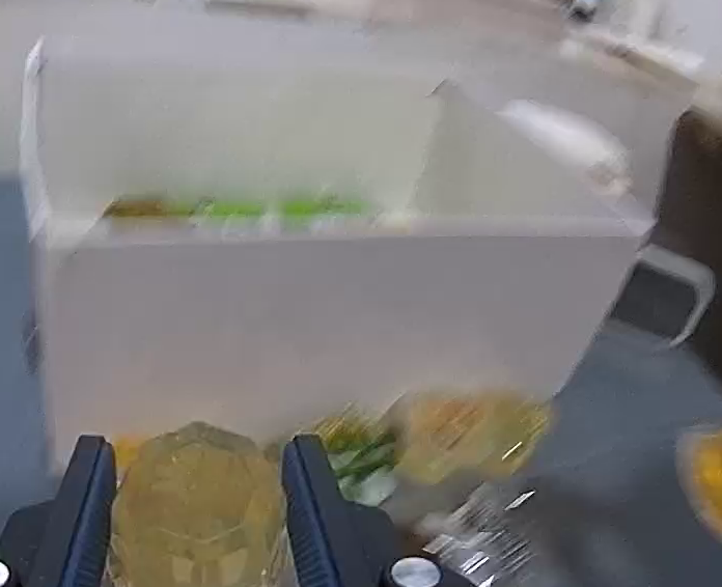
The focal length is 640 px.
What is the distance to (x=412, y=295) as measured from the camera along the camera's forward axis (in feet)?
0.83

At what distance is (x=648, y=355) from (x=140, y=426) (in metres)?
0.37

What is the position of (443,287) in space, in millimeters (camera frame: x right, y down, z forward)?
(34, -2, 260)

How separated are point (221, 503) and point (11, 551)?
45 mm

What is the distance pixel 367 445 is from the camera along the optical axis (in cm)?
26.2

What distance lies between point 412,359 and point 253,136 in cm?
20.0

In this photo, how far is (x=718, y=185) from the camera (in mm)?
842

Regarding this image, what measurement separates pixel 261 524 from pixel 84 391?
128 millimetres

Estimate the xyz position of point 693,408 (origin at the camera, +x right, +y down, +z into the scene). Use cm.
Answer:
(24.3, 7.9, 40.9)

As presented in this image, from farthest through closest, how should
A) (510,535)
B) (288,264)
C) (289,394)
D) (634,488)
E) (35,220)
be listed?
(634,488), (510,535), (289,394), (288,264), (35,220)

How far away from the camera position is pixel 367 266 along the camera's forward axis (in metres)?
0.23

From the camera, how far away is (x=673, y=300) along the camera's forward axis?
428 millimetres

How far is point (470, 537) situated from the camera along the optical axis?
0.27 meters

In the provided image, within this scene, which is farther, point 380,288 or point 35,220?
point 380,288

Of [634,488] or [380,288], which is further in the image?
[634,488]

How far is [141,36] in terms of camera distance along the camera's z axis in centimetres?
44.6

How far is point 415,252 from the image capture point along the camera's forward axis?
0.789 ft

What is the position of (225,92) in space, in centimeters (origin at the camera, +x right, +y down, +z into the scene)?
(-8.1, -12.6, 37.8)

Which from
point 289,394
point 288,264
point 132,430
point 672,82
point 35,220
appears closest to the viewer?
point 35,220

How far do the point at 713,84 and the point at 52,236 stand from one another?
0.87 metres

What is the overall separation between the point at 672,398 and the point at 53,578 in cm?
43.1

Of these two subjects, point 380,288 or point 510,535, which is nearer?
point 380,288

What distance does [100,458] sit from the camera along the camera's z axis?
0.348 feet
